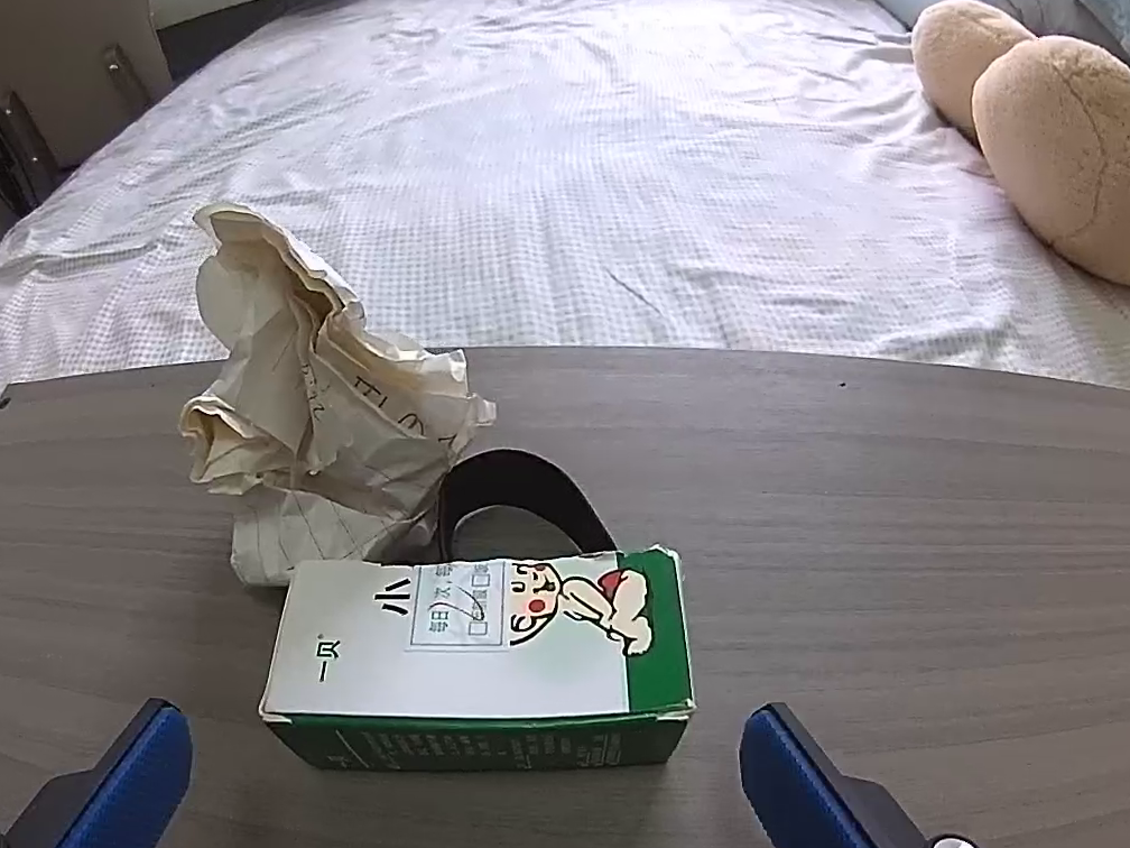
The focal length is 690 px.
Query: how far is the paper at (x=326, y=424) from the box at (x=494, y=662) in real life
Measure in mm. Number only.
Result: 60
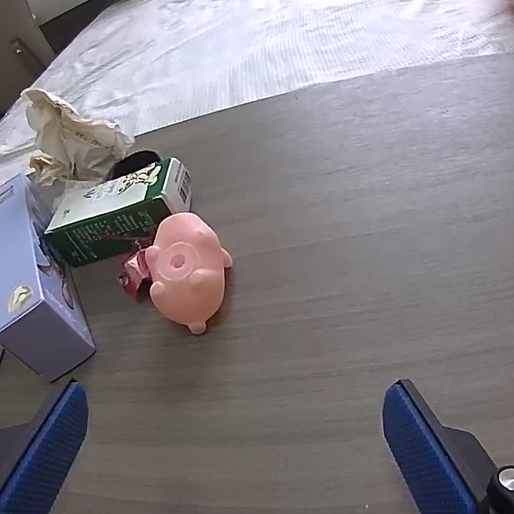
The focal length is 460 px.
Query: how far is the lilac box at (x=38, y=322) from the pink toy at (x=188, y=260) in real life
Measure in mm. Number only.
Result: 73
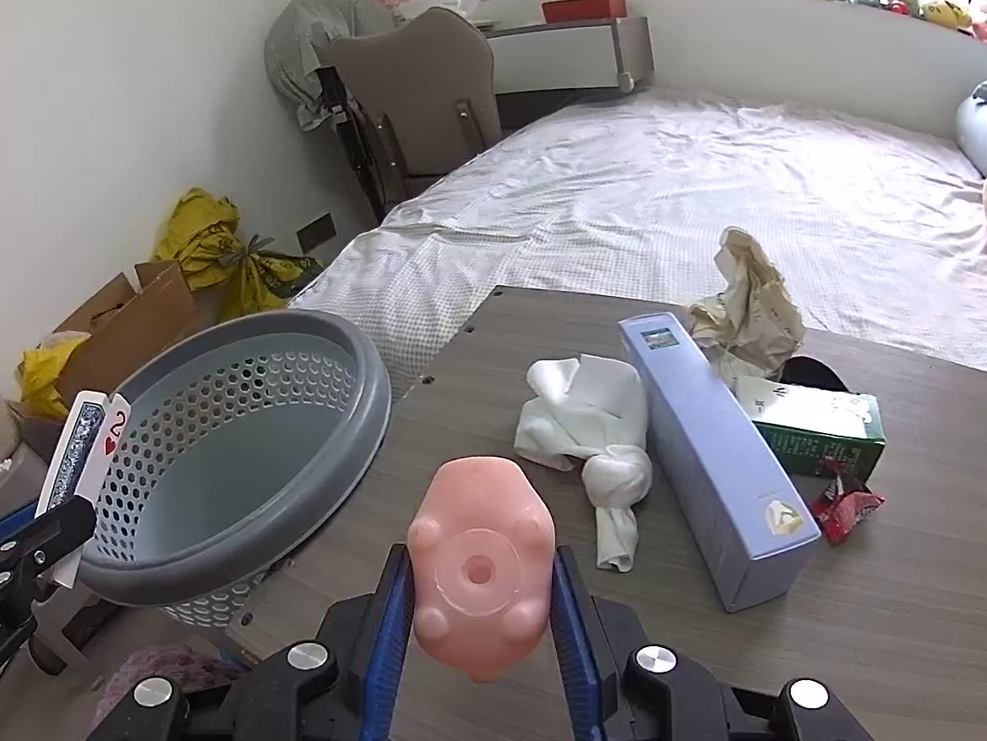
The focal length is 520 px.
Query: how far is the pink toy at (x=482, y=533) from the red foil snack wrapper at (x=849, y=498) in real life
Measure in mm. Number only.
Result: 184
